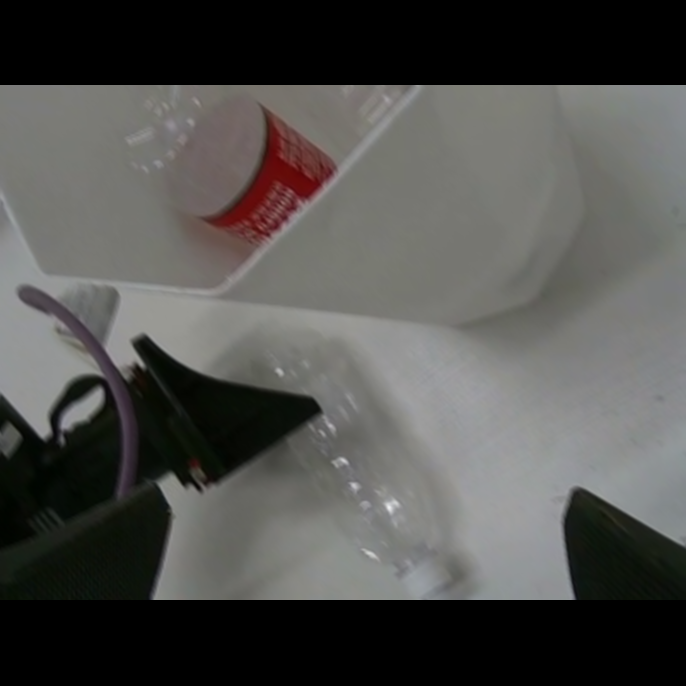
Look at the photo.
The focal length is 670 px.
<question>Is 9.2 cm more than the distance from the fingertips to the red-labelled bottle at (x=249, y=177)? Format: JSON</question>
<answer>{"estimate": false}</answer>
